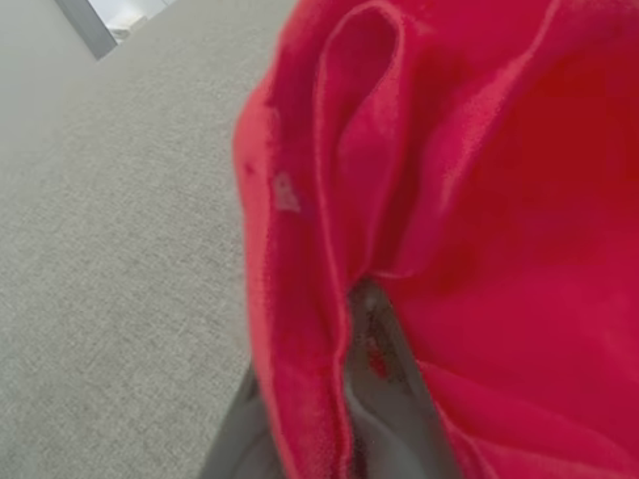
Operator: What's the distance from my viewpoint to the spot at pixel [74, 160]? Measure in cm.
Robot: 36.0 centimetres
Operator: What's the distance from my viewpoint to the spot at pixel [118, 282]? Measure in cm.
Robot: 25.9 centimetres
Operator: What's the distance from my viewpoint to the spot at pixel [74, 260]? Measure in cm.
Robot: 28.7 centimetres
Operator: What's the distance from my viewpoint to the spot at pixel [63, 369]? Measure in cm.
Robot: 24.1 centimetres
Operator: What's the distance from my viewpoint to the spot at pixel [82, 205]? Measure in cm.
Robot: 31.8 centimetres
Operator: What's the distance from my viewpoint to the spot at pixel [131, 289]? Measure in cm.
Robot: 25.3 centimetres
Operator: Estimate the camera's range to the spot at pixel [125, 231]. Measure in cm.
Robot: 28.3 centimetres
